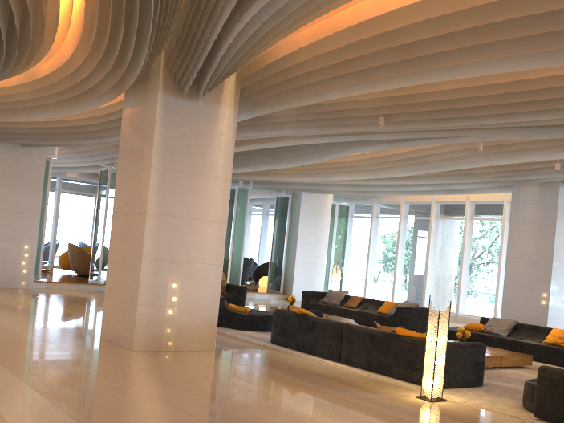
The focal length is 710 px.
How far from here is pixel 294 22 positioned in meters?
7.39

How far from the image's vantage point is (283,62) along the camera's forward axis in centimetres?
914

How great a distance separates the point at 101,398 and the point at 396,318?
377 inches

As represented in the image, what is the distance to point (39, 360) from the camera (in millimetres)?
8397

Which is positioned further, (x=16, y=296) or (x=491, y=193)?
(x=491, y=193)

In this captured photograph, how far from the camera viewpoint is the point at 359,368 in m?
9.73

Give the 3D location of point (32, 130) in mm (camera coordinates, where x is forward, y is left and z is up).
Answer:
(16547, 5599, 1810)

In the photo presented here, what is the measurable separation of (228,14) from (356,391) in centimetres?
441

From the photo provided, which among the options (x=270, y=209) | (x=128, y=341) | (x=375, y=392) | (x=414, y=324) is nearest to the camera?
(x=375, y=392)

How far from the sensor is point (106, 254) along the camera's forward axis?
66.9 feet

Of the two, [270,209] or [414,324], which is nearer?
[414,324]

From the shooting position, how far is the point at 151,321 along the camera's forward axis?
32.2 feet

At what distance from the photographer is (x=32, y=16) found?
818 centimetres

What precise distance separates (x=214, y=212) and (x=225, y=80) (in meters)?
1.91

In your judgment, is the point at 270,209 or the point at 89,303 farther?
the point at 270,209

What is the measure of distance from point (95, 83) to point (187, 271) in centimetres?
331

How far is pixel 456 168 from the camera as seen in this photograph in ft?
46.3

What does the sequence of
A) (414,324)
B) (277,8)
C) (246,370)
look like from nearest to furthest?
1. (277,8)
2. (246,370)
3. (414,324)

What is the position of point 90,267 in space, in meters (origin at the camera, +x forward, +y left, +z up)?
(20.43, 5.39, -1.60)

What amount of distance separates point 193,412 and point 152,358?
9.58 ft

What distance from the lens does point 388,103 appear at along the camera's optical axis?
1015 cm

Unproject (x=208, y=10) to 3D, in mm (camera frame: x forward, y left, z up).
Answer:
(6769, 671, 1858)

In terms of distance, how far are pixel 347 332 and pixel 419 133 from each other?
3.35 metres
